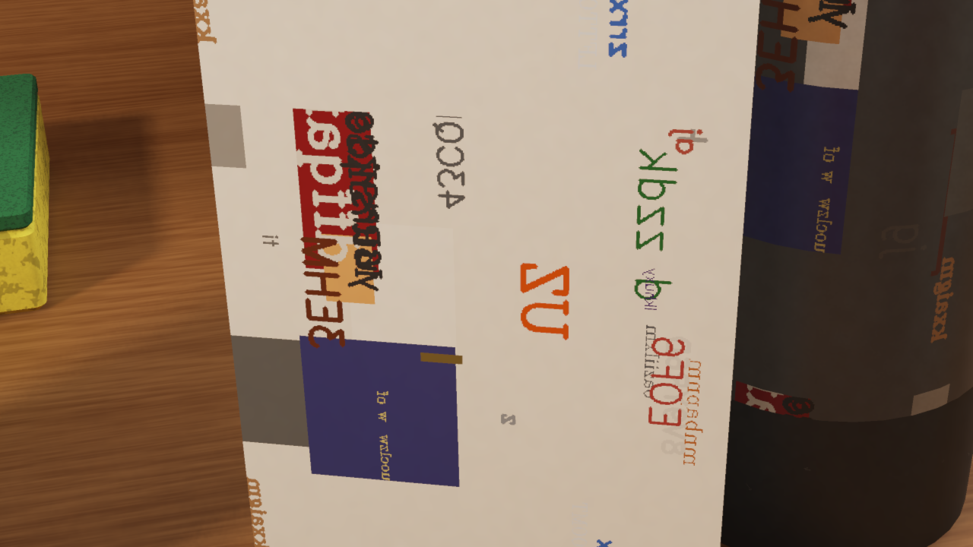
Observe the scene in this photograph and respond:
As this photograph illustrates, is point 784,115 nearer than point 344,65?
No

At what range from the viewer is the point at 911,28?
0.285 meters

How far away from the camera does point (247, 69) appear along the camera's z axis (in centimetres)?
26.1

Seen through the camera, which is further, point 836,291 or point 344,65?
point 836,291

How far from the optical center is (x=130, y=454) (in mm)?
390

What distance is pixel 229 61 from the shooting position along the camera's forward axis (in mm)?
261

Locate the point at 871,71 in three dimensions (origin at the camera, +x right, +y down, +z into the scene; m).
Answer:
(0.073, -0.038, 0.290)

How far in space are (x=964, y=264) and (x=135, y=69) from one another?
40.4 cm

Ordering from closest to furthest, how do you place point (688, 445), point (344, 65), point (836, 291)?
point (344, 65) → point (688, 445) → point (836, 291)

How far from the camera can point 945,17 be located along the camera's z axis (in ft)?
0.936

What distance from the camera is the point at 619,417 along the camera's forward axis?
0.928ft

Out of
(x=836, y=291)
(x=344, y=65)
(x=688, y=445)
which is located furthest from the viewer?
(x=836, y=291)

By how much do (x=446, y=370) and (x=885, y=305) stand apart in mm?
95

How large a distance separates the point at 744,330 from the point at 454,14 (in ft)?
0.365

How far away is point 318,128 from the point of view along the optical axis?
265mm

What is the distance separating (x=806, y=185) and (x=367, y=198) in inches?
3.60

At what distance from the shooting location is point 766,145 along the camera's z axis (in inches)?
11.99

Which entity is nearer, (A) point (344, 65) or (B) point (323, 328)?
(A) point (344, 65)

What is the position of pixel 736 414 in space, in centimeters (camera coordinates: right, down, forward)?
(5.5, 3.1, 33.7)

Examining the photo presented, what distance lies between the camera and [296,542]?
0.310 meters

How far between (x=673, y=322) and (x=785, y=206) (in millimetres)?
51

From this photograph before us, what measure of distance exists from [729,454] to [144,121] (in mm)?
316

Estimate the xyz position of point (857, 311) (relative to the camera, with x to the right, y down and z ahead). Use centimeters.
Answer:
(7.6, 0.8, 31.5)
